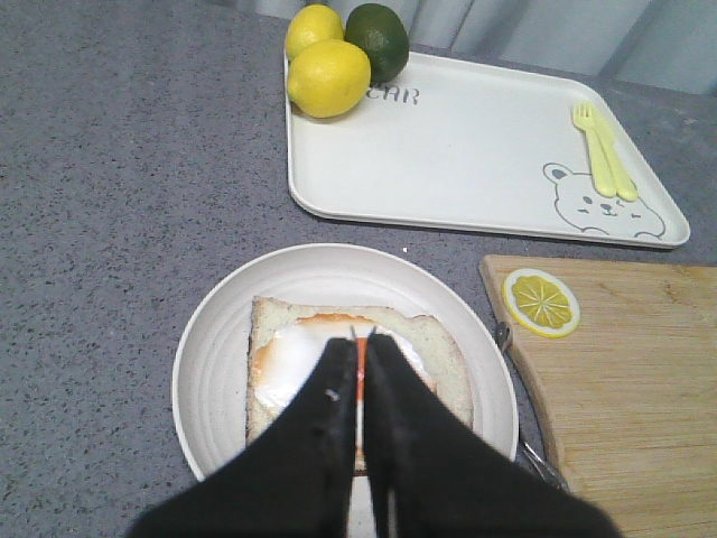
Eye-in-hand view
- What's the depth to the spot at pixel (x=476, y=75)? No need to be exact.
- Approximately 25 inches.
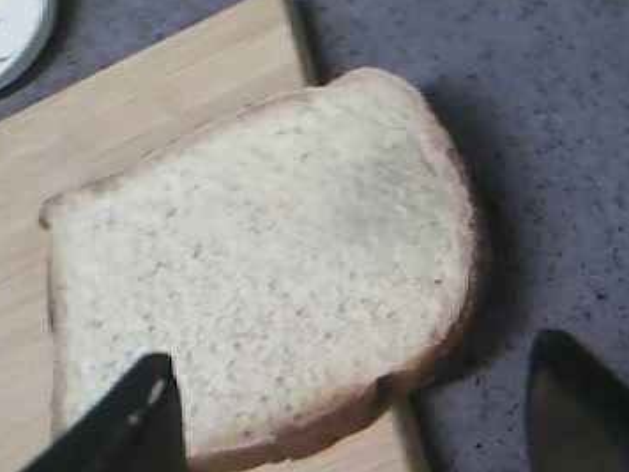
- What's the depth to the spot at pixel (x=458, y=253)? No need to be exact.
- Approximately 9 inches.
